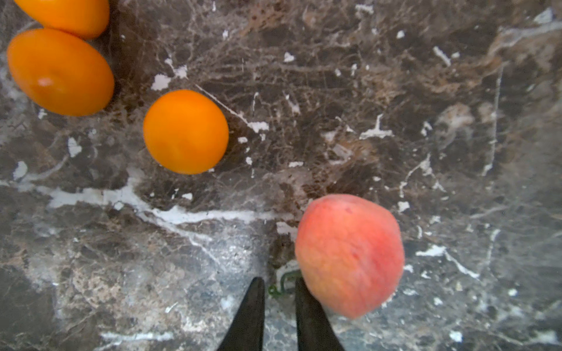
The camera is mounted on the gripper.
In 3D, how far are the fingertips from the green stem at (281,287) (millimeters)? 13 mm
